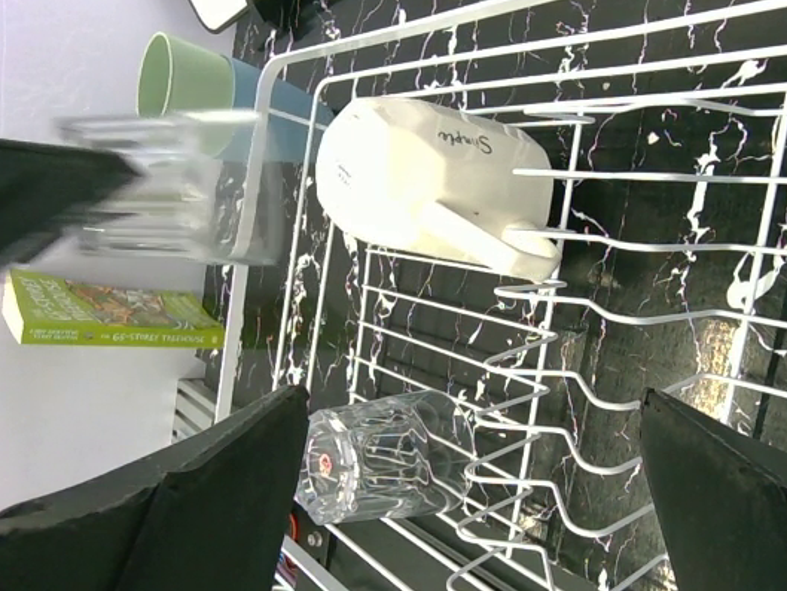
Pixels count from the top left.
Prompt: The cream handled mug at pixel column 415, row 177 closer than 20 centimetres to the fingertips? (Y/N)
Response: Y

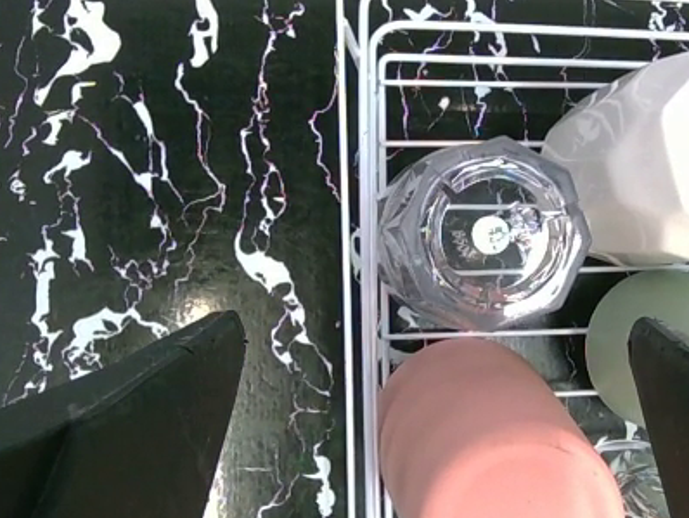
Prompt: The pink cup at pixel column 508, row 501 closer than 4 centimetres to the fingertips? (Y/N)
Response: N

